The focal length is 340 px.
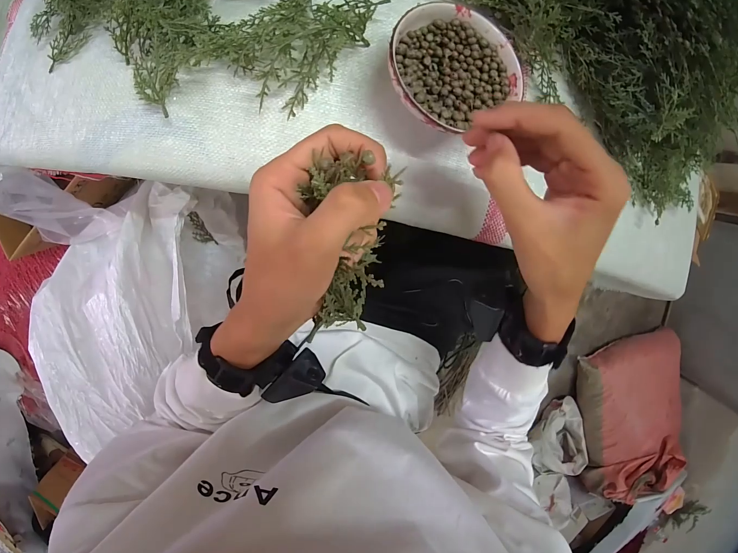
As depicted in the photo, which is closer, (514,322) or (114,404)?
(514,322)

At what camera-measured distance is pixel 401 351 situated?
44.5cm

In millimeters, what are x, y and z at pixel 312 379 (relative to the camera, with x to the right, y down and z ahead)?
(-41, 79, 245)

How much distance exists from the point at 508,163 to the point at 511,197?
0.02 meters

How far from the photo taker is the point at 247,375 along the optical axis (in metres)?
0.23

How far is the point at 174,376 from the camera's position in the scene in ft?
0.86

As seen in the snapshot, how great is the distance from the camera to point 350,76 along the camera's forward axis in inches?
9.62

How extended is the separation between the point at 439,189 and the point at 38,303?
0.61m

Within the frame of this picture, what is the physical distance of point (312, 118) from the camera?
0.815 feet

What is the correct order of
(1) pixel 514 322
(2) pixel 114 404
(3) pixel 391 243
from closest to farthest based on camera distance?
(1) pixel 514 322, (2) pixel 114 404, (3) pixel 391 243

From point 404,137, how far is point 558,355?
0.21 m

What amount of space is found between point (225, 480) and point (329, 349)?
0.720 feet

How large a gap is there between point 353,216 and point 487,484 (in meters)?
0.28

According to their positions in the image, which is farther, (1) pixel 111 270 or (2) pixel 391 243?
(2) pixel 391 243

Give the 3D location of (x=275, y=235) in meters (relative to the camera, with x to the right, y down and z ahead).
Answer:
(-0.048, -0.021, 0.168)

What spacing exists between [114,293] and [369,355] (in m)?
0.39

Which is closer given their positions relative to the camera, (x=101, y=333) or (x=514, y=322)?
(x=514, y=322)

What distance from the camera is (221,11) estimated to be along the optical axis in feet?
0.67

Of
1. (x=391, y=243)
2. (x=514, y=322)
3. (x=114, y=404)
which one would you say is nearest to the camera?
(x=514, y=322)

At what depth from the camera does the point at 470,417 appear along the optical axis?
1.122ft

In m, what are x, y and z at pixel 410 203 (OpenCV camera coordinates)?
(0.036, -0.062, 0.283)

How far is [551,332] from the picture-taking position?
218 millimetres

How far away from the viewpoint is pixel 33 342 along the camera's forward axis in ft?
1.06
